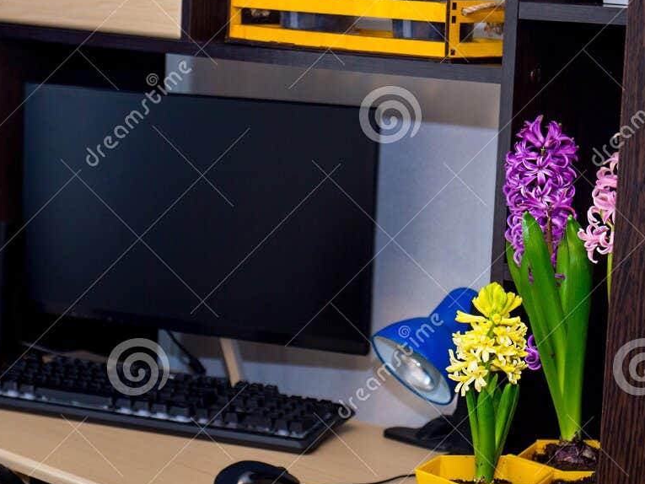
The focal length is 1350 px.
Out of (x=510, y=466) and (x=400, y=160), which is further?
(x=400, y=160)

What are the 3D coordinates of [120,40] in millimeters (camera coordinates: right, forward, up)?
(-323, 2163, 324)

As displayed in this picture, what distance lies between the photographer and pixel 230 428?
6.54 ft

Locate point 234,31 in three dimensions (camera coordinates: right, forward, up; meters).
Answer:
(-0.13, 2.06, 0.32)

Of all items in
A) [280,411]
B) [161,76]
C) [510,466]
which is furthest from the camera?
[161,76]

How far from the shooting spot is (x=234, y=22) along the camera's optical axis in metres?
2.07

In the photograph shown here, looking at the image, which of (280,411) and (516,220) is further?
(280,411)

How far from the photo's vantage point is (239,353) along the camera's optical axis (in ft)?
7.98

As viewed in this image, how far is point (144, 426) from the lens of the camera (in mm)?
2024

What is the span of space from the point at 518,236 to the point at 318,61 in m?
0.46

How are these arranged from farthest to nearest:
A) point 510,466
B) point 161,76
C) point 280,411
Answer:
1. point 161,76
2. point 280,411
3. point 510,466

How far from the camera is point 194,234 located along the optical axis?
7.14 ft

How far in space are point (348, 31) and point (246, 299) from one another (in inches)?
18.5

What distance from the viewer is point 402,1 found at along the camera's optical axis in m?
1.84

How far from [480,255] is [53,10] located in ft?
2.70

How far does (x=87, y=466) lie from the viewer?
1859mm

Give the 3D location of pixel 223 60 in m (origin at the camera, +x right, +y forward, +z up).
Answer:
(-0.17, 2.27, 0.30)

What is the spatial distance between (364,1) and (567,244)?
1.65ft

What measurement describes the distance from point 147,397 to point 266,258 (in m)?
0.29

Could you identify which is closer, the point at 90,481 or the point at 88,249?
the point at 90,481

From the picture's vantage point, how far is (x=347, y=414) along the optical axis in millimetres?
2082

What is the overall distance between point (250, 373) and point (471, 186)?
0.58m

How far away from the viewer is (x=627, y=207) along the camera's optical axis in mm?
1360
